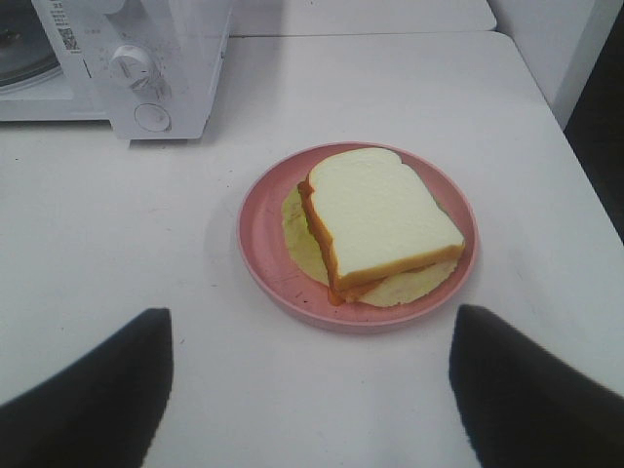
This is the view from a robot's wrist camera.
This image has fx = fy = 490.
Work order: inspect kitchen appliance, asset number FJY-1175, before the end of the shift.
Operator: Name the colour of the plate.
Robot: The plate is pink.
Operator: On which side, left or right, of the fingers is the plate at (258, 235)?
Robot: Left
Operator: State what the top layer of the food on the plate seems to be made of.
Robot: It seems to be a slice of white bread, or an imitation of one.
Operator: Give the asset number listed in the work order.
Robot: The asset number is FJY-1175.
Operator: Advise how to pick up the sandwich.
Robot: Grip gently, without squashing it.
